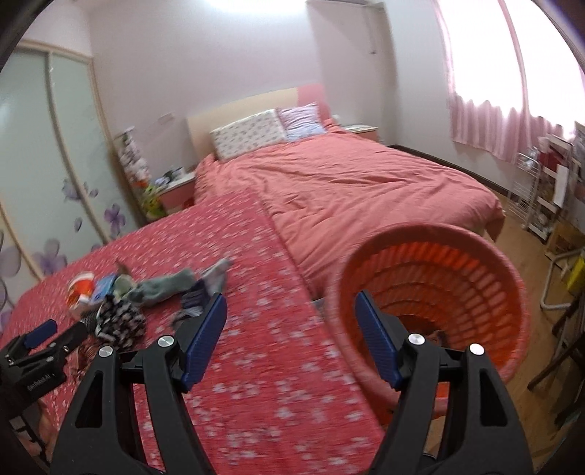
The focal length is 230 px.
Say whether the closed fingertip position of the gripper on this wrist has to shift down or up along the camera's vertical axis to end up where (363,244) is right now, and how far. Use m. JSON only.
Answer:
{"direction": "up", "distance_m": 0.028}

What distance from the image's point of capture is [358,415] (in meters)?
0.13

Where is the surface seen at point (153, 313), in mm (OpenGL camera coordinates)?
(-192, -103, -257)

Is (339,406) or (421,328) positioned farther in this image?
(421,328)

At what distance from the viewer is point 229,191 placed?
4.203 ft

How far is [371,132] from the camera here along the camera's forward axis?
2193 mm

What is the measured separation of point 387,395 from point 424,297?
27.8cm

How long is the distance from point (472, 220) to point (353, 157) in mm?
872

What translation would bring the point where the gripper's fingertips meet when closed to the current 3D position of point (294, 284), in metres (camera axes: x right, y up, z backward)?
(0.001, -0.017, -0.133)

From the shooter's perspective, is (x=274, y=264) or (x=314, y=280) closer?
(x=274, y=264)

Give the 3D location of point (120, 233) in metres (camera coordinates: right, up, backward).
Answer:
(-1.555, 0.052, -1.598)

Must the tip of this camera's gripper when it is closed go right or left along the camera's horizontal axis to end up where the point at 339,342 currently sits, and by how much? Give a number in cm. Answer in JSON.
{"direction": "right", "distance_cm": 4.4}

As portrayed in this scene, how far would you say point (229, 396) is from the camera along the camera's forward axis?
0.523 ft

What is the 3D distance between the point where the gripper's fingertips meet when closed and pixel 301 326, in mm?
98

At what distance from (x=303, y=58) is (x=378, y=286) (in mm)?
2544

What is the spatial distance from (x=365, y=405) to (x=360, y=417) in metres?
0.01

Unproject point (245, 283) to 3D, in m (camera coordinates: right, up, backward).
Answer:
(-0.060, -0.056, -0.278)

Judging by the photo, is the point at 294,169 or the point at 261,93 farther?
the point at 261,93

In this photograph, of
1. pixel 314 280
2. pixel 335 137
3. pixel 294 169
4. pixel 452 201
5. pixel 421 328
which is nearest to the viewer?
pixel 421 328

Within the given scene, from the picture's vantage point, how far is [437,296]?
34.3 cm

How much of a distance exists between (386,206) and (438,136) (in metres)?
2.13

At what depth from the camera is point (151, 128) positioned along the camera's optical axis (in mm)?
1760

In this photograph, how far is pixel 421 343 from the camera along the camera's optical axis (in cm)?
6.7

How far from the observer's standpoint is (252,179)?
1.34 metres

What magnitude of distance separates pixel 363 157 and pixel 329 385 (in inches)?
55.62

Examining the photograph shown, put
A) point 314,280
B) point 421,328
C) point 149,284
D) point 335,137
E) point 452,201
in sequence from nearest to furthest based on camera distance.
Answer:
point 149,284 → point 421,328 → point 314,280 → point 452,201 → point 335,137

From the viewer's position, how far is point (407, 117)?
93.20 inches
